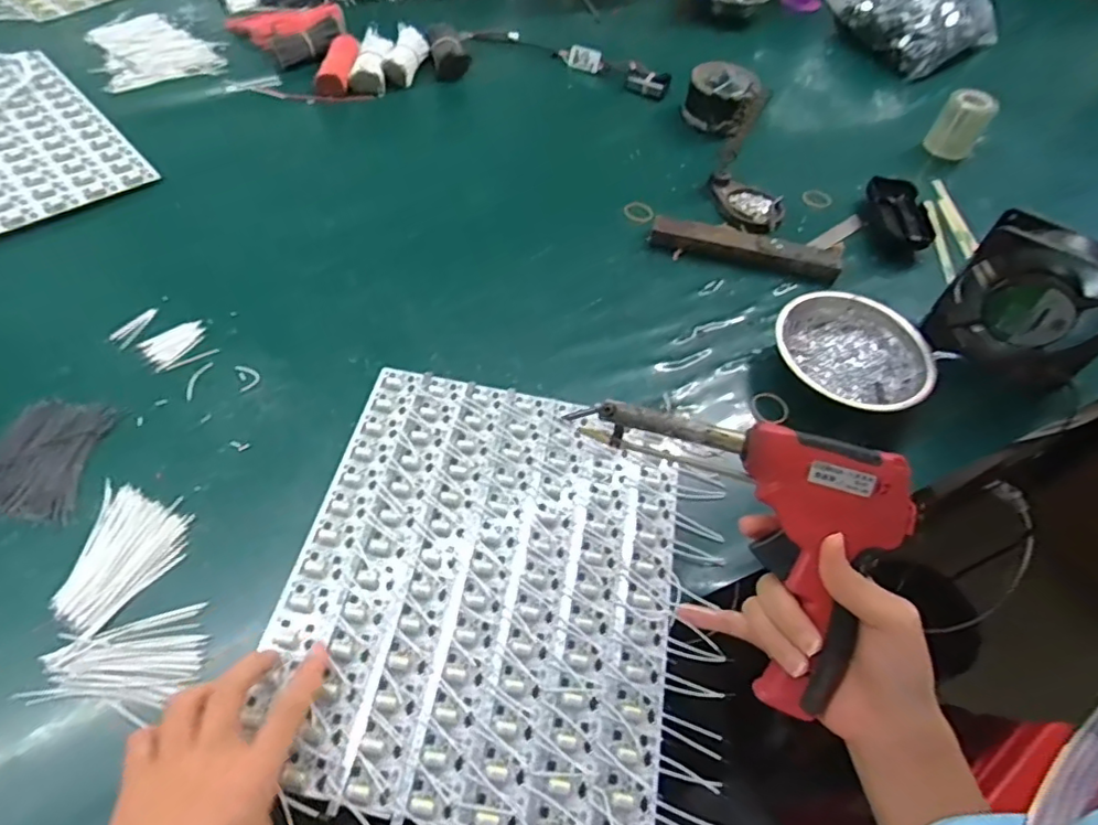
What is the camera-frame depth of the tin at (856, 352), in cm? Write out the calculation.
Opposite edges: (778, 314), (932, 390)
True size parallel to the image plane ~ 14.6 cm
Apparent size = sqrt((932 - 778)**2 + (390 - 314)**2) = 172 px
Focal length ~ 630 px
Depth = focal length * true size / apparent size = 630 * 14.6 / 172 = 53.5 cm
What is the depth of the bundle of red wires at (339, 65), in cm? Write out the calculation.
Opposite edges: (345, 33), (327, 97)
True size parallel to the image plane ~ 7.9 cm
Apparent size = sqrt((345 - 327)**2 + (97 - 33)**2) = 66 px
Depth = focal length * true size / apparent size = 630 * 7.9 / 66 = 75.4 cm
